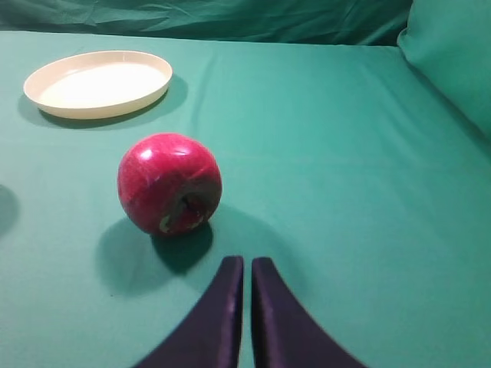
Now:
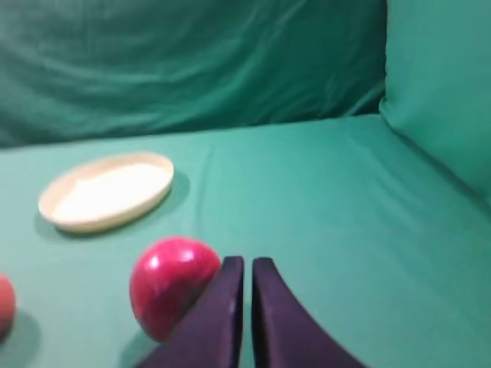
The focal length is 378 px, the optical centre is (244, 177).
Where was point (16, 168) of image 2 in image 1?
[2, 49]
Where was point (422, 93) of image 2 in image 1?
[449, 26]
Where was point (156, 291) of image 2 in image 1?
[148, 181]
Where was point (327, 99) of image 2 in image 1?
[345, 23]
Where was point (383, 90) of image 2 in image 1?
[405, 22]
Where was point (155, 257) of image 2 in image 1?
[149, 149]
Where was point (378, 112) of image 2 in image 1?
[396, 44]
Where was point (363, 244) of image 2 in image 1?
[360, 171]
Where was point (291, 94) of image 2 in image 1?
[307, 12]
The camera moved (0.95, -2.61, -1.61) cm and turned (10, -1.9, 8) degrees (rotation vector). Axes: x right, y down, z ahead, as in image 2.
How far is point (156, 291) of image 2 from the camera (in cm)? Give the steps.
In image 1: (148, 181)
Lens distortion: small
With the camera's turn undone = (148, 181) rotated by (-10, 1.9, -8) degrees = (166, 260)
Shift in y = 260 - 291 = -31 px
Pixels from centre = 260 - 177 = 83 px
Depth = (focal length * move down - pixels from centre * move ahead) / shift = (378 * (-2.61) - 83 * (-1.61)) / (-31) = (-986.58 - (-133.63)) / (-31) = -852.95 / (-31) = 27.5 cm
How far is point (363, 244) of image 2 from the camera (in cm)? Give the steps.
In image 1: (360, 171)
Lens distortion: small
With the camera's turn undone = (360, 171) rotated by (-10, 1.9, -8) degrees = (378, 220)
Shift in y = 220 - 244 = -24 px
Pixels from centre = 220 - 177 = 43 px
Depth = (focal length * move down - pixels from centre * move ahead) / shift = (378 * (-2.61) - 43 * (-1.61)) / (-24) = (-986.58 - (-69.23)) / (-24) = -917.35 / (-24) = 38.2 cm
